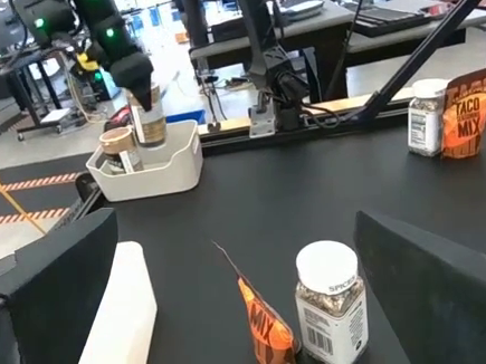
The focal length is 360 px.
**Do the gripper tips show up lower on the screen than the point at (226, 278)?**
No.

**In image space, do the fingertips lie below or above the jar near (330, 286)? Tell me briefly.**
In the photo, the fingertips are above the jar near (330, 286).

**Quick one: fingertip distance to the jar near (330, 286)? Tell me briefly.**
The jar near (330, 286) is 7.1 inches away.

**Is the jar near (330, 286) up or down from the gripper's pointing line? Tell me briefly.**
You'd move down.

